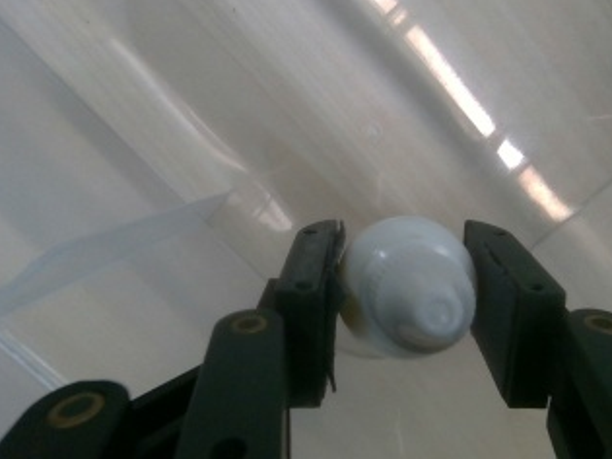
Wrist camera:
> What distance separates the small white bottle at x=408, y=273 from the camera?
Roughly 7.8 cm from the viewpoint.
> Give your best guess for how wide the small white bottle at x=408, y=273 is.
That'd be about 2.5 cm.
